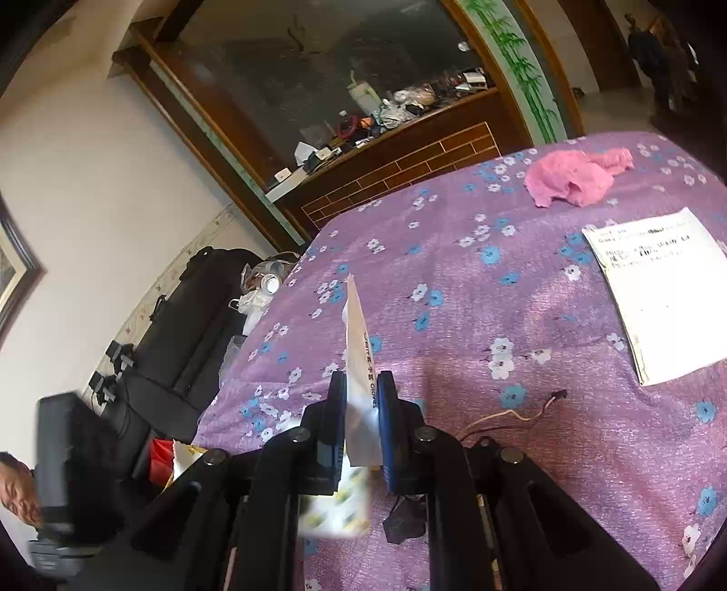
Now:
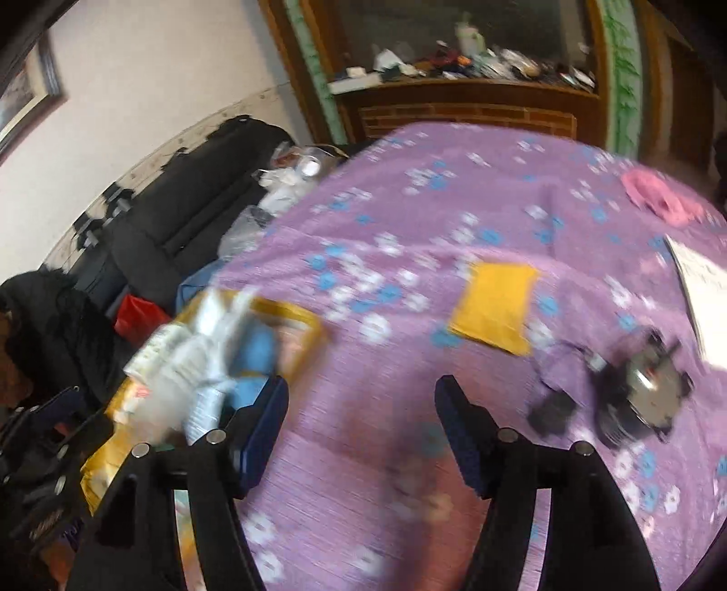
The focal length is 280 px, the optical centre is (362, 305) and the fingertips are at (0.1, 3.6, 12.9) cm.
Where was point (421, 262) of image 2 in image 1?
[315, 396]
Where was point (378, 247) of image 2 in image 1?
[290, 386]
